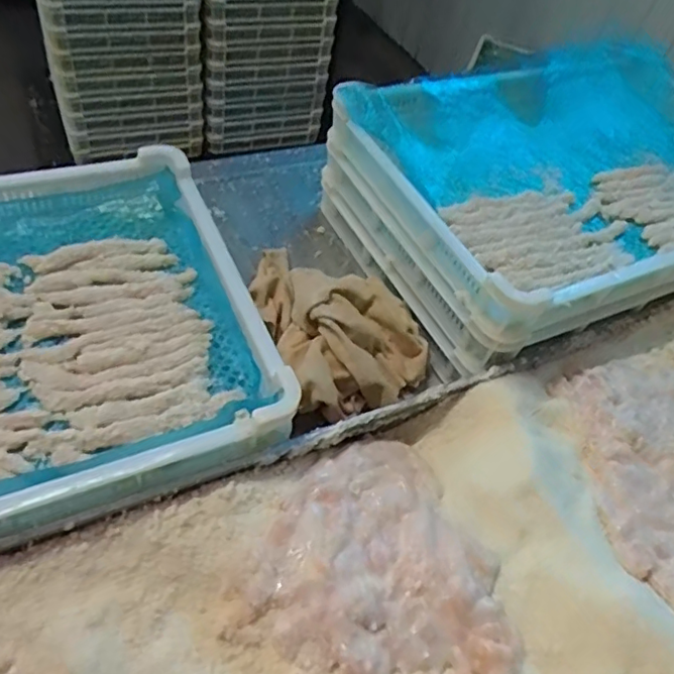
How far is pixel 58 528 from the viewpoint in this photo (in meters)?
0.47

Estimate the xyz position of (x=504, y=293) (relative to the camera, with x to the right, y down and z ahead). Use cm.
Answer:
(16.0, -4.2, 57.9)

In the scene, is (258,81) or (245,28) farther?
(258,81)

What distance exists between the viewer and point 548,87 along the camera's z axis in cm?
90.4

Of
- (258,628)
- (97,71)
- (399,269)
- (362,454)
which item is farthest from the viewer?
(97,71)

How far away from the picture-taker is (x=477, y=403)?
0.62 meters

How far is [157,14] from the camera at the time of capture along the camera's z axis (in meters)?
1.63

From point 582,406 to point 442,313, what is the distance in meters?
0.18

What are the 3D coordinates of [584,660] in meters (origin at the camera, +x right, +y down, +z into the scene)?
(0.188, 0.246, 0.461)

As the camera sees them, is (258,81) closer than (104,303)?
No

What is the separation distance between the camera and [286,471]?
54.6cm

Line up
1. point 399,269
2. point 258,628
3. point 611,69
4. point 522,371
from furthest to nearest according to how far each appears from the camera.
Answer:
1. point 611,69
2. point 399,269
3. point 522,371
4. point 258,628

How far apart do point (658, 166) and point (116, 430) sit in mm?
782

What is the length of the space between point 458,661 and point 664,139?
31.63 inches

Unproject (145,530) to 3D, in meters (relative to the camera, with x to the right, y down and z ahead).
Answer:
(-0.155, 0.156, 0.492)

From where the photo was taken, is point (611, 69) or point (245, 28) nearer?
point (611, 69)

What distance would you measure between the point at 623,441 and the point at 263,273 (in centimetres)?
43.5

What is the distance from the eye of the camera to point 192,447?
496 millimetres

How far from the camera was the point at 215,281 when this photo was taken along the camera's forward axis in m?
0.66

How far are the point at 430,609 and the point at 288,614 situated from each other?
112mm

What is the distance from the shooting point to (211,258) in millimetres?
683

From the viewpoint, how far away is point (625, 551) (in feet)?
1.71

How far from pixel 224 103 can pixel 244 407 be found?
5.376 ft
